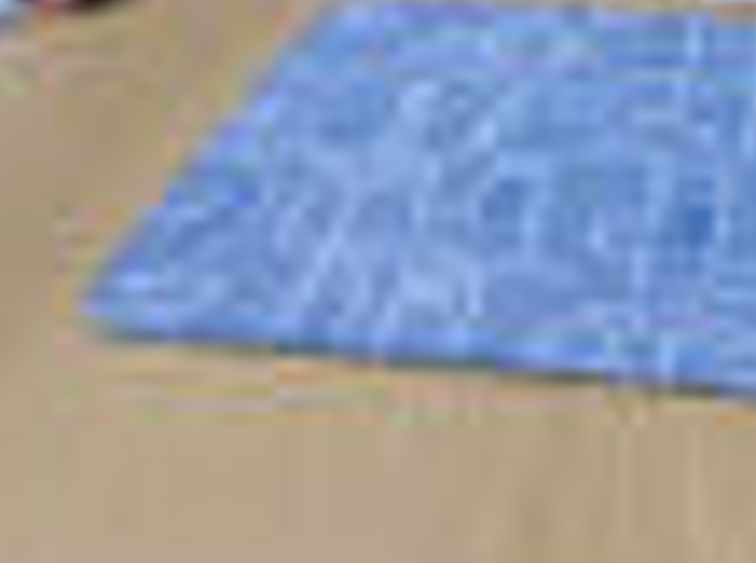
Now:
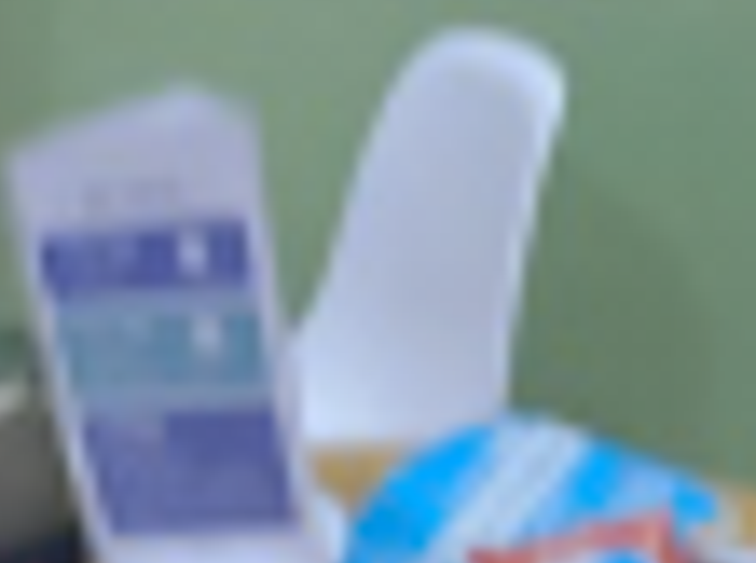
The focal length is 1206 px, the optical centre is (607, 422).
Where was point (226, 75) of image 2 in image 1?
out of view
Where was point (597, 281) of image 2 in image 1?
out of view
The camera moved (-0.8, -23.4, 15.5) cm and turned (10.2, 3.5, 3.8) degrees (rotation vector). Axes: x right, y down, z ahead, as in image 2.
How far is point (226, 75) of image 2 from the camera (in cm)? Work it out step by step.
In image 1: out of view, so can't triangulate
Depth by eye ≈ 118.6 cm
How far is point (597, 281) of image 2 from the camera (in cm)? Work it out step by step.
In image 1: out of view, so can't triangulate
Depth by eye ≈ 129.3 cm
